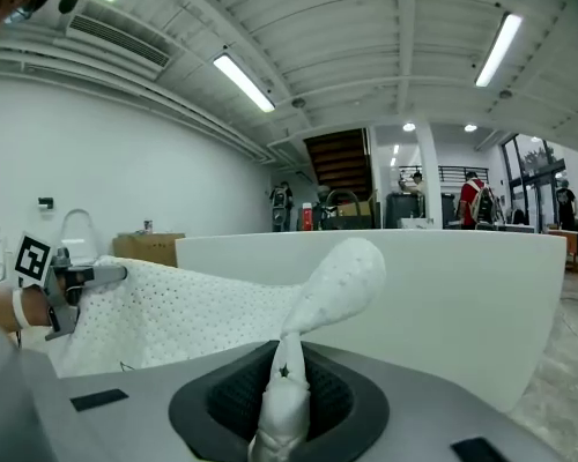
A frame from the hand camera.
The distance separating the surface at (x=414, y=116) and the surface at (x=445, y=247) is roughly 3.5 metres.
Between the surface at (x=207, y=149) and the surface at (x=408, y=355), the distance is 3.6 metres.
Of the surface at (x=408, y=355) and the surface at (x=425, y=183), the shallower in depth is the surface at (x=408, y=355).
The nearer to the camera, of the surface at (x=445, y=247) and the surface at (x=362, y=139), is the surface at (x=445, y=247).
